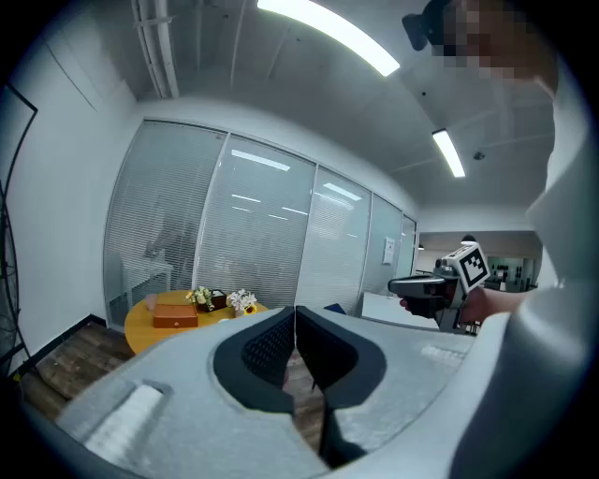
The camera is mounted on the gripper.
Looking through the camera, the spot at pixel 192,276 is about 45.6 in away.
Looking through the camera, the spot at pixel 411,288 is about 8.2 in away.
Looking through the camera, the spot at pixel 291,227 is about 63.2 in away.
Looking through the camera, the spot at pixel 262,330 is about 2.9 in away.
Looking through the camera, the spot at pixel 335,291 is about 73.6 in away.
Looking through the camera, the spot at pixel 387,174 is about 99.2 in away.
